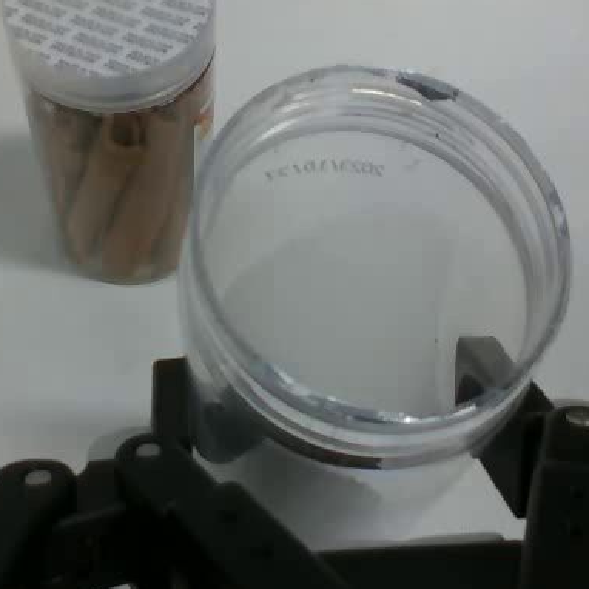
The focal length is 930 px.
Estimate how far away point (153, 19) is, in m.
0.271
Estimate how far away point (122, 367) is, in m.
0.346
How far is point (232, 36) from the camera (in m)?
0.427
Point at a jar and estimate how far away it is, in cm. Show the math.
Position in the image: (105, 2)
Endpoints: (25, 103), (212, 103)
Size in the image = 212 − 25 = 187 px
Physical size ≈ 5.9 cm
Distance = focal length × physical size ÷ size in the image = 930 × 5.9 ÷ 187 = 29.3 cm
